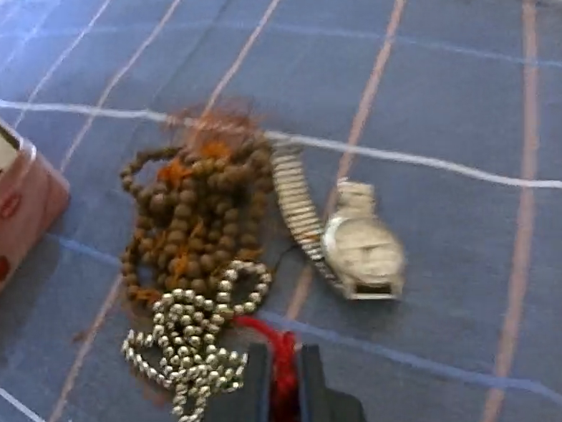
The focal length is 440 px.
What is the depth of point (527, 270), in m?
0.16
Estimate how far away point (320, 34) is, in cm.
25.7
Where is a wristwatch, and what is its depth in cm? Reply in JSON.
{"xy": [355, 251], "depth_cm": 17.6}
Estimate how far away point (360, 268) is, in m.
0.17
